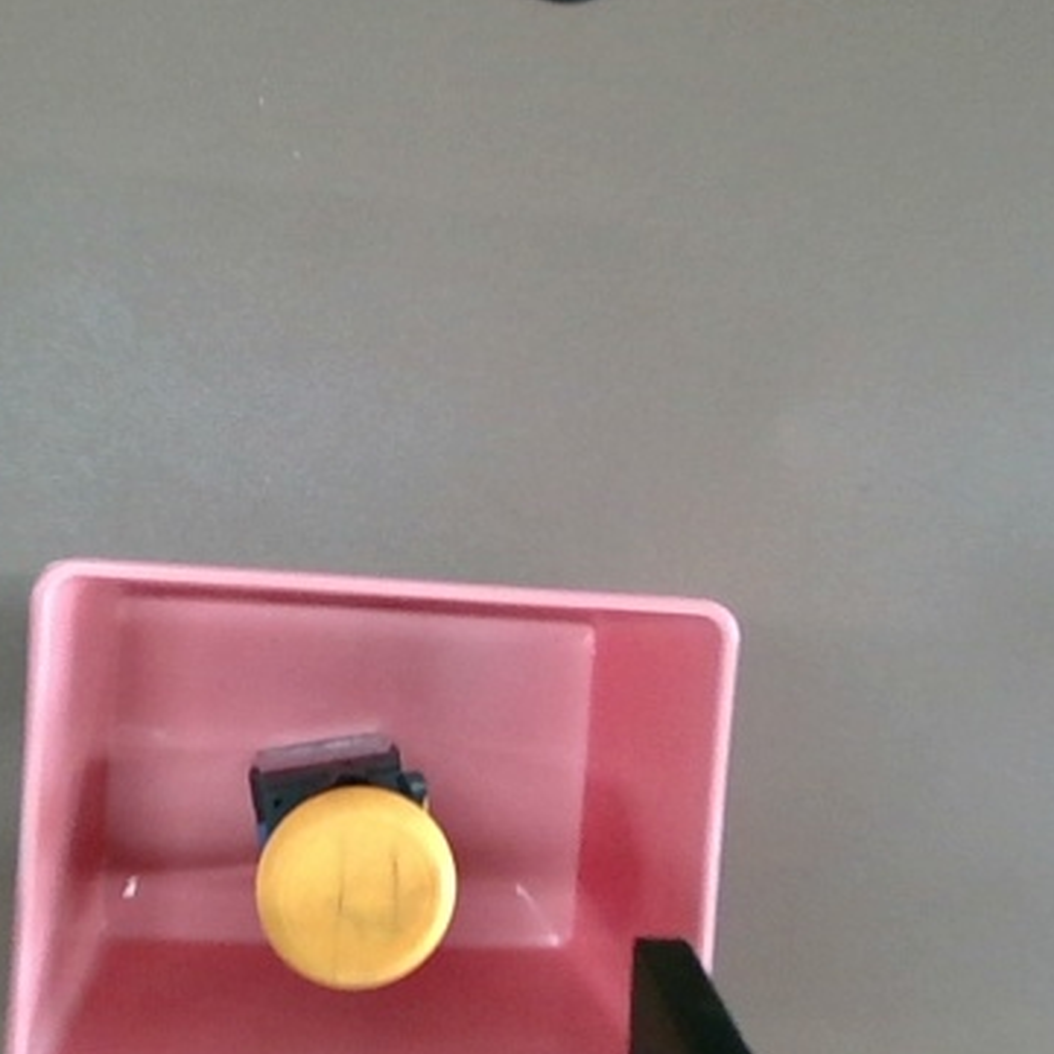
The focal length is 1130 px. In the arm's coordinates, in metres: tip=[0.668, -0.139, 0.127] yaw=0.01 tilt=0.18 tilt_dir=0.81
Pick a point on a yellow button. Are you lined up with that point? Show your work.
Yellow button: pixel (351, 889)
Going straight down, the gripper lands at: (292, 873)
Gap right in the image ~ 0.011 m
Gap up in the image ~ -0.003 m
Image right, in the arm's axes = (cos(yaw), sin(yaw)) = (cos(0.01), sin(0.01)) = (1.000, 0.010)
Image up, in the arm's axes = (-sin(yaw), cos(yaw)) = (-0.010, 1.000)
Move = gap right * image right + gap up * image up = 0.011 * (1.000, 0.010) + (-0.003) * (-0.010, 1.000) = (0.011, -0.003) m
Target = tip + move = (0.668, -0.139) + (0.011, -0.003) = (0.679, -0.142) m
Length of the move = sqrt(0.011**2 + (-0.003)**2) = 0.011 m
Lined up (within 0.02 m)? 0.011 < 0.02, so yes
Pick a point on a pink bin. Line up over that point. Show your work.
Pink bin: pixel (62, 842)
Going straight down, the gripper lands at: (292, 873)
Gap right in the image ~ -0.048 m
Gap up in the image ~ -0.001 m
Image right, in the arm's axes = (cos(yaw), sin(yaw)) = (cos(0.01), sin(0.01)) = (1.000, 0.010)
Image up, in the arm's axes = (-sin(yaw), cos(yaw)) = (-0.010, 1.000)
Move = gap right * image right + gap up * image up = -0.048 * (1.000, 0.010) + (-0.001) * (-0.010, 1.000) = (-0.048, -0.001) m
Target = tip + move = (0.668, -0.139) + (-0.048, -0.001) = (0.620, -0.140) m
Length of the move = sqrt((-0.048)**2 + (-0.001)**2) = 0.048 m
Lined up to begin with (within 0.02 m)? 0.048 >= 0.02, so no
